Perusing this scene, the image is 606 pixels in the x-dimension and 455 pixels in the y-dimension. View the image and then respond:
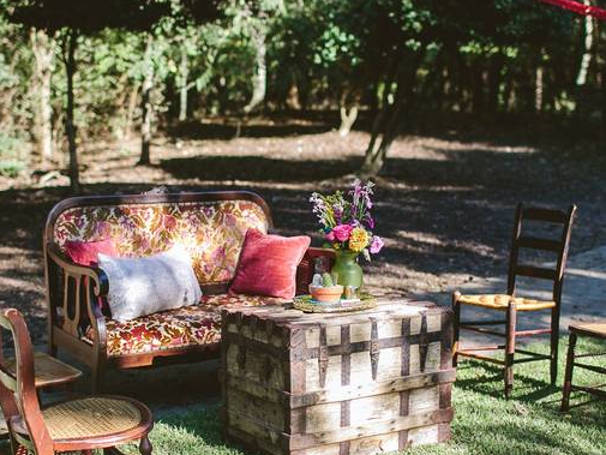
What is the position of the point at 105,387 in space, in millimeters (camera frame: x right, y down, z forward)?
(-1155, 931, 5139)

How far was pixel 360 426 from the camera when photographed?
167 inches

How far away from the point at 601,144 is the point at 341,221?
17842 millimetres

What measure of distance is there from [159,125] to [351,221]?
2245 centimetres

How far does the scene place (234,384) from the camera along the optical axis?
14.6 ft

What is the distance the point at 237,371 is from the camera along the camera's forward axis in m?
4.43

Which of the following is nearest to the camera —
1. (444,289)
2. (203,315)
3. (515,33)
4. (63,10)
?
(203,315)

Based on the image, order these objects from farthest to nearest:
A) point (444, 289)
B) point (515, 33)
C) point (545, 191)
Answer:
point (545, 191), point (515, 33), point (444, 289)

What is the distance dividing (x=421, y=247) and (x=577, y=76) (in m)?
17.7

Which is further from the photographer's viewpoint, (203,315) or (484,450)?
(203,315)

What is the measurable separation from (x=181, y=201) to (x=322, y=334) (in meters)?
2.26

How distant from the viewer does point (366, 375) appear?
4.25m

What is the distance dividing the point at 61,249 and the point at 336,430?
85.6 inches

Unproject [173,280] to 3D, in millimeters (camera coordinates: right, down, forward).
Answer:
(-808, 330, 5516)

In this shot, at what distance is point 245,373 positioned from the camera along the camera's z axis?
4.37 metres

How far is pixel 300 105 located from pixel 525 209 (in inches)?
1011

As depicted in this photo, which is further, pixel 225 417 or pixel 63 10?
pixel 63 10

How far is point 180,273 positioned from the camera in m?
5.61

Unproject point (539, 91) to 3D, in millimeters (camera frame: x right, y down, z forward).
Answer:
(7365, -4222, 27993)

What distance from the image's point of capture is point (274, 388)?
415 centimetres

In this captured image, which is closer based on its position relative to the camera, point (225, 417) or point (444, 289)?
point (225, 417)

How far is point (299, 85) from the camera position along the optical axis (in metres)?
28.3

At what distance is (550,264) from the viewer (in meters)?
9.83
